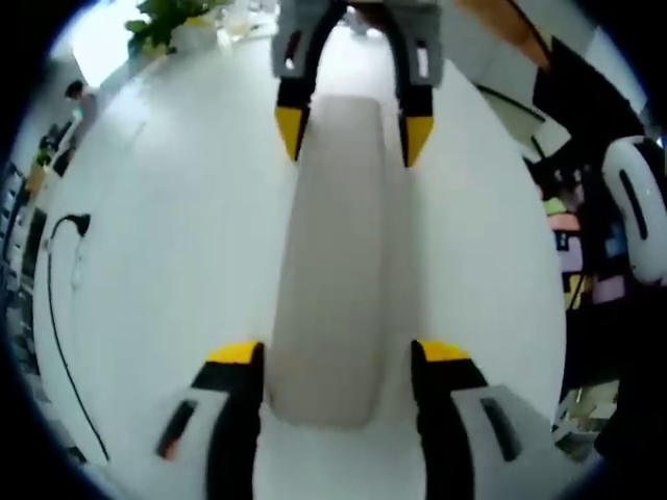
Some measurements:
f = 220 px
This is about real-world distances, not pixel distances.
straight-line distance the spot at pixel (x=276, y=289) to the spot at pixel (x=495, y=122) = 33 centimeters
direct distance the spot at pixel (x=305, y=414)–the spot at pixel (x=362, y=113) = 20 centimeters
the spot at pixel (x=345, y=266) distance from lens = 11 centimeters
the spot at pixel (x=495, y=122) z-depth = 21 centimeters
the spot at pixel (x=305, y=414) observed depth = 8 centimeters
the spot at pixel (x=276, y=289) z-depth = 13 centimeters
